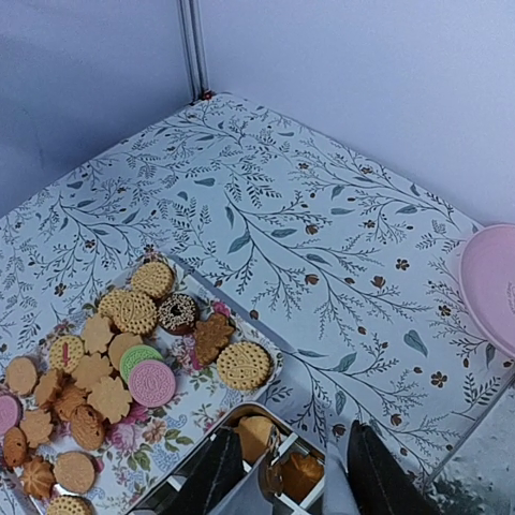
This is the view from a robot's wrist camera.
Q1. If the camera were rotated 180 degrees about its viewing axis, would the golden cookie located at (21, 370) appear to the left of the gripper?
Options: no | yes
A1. no

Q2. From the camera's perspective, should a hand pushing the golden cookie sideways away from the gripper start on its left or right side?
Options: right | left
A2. right

